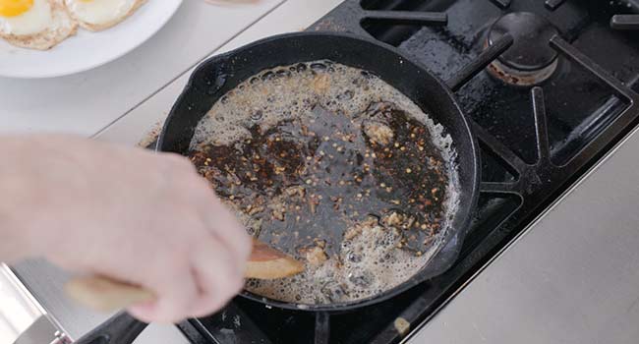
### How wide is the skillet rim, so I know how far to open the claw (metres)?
0.30 m.

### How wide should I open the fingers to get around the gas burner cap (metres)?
0.08 m.

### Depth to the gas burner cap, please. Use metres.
1.30 m.

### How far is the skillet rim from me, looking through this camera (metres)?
1.19 m.

